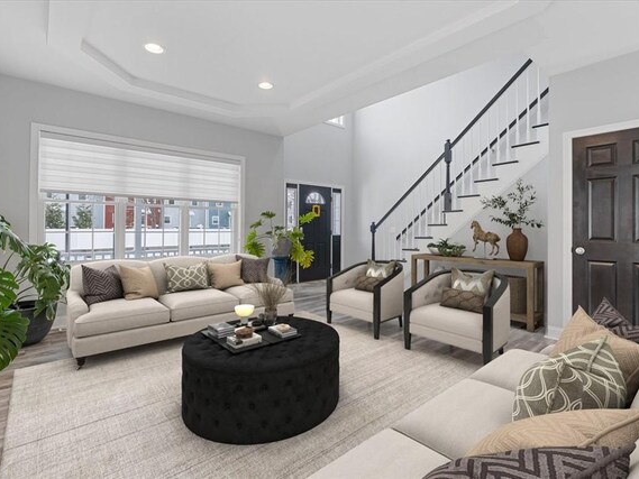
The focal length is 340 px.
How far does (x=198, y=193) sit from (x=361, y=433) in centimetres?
423

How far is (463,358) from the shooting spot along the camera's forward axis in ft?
10.6

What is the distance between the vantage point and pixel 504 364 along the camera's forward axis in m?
1.98

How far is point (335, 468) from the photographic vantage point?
1.15 metres

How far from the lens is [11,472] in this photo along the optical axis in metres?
1.71

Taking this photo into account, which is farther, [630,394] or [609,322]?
[609,322]

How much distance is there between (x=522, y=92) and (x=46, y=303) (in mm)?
6483

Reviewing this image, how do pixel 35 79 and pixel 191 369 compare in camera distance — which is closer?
pixel 191 369

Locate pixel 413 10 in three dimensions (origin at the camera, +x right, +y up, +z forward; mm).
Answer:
(724, 1766, 2664)

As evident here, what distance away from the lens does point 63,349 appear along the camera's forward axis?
337cm

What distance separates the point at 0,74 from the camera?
12.0 feet

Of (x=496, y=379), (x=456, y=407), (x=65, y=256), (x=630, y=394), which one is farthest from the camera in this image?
(x=65, y=256)

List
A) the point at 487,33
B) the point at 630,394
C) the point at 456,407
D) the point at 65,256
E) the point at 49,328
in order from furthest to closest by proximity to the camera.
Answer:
the point at 65,256 → the point at 49,328 → the point at 487,33 → the point at 456,407 → the point at 630,394

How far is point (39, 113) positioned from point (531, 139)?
5.97 m

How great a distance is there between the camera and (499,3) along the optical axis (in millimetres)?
2554

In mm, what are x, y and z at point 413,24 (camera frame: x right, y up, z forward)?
(775, 1777, 2849)

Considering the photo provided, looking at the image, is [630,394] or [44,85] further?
[44,85]

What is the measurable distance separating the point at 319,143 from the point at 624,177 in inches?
210

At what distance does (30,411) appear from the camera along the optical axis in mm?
2252

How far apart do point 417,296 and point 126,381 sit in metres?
2.69

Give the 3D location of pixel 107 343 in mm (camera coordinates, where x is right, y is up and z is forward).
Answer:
(-1891, -930, 3011)

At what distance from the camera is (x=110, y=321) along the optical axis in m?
3.04

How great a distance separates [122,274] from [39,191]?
5.28 feet
